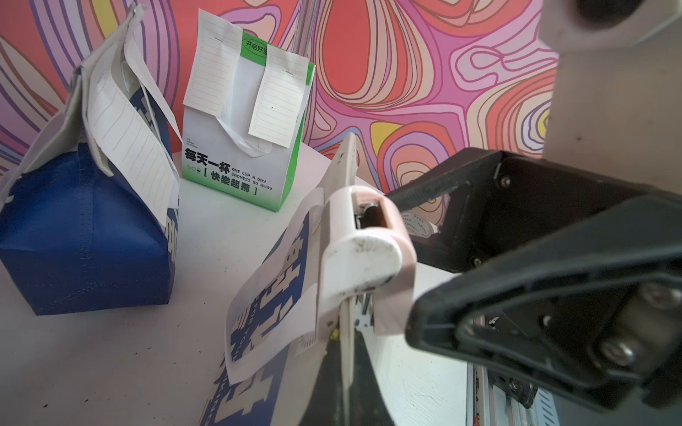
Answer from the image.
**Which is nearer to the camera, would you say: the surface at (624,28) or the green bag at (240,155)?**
the surface at (624,28)

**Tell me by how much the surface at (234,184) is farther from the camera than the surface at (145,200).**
around 0.262 m

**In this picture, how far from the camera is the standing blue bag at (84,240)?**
around 0.213 m

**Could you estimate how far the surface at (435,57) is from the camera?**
around 0.593 m

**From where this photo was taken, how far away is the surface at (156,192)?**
around 0.236 m

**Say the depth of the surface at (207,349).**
around 0.290 m

